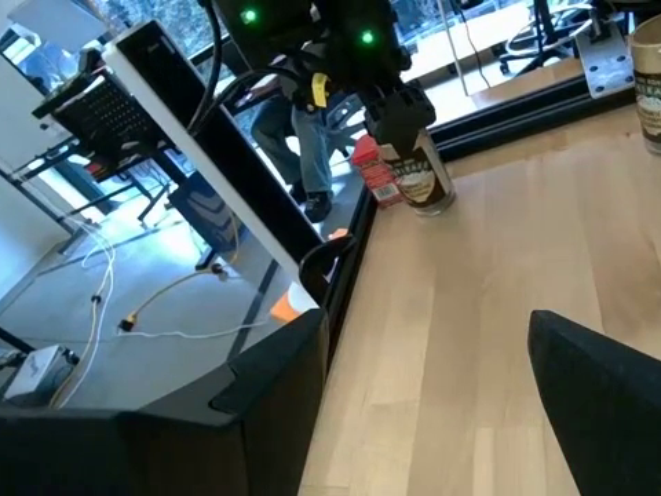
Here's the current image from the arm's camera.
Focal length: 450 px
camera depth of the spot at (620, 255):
33.6cm
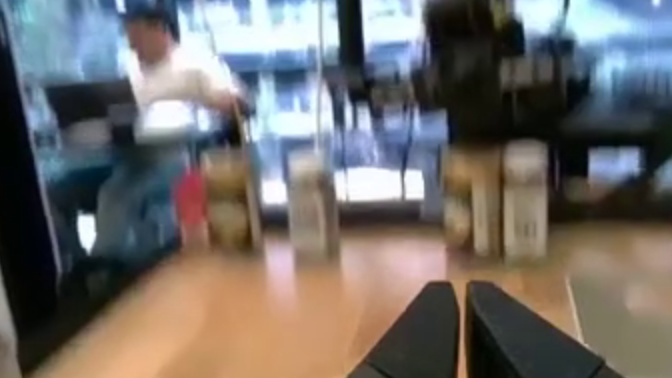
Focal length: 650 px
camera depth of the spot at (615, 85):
116.5cm
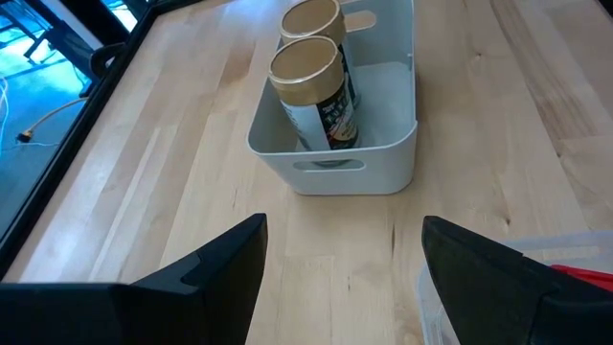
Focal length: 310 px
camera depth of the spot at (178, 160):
40.6cm
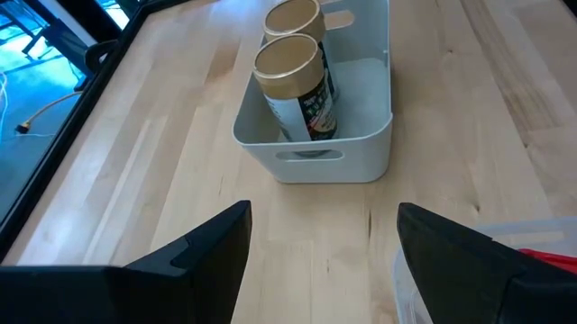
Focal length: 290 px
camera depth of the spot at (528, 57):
30.4cm
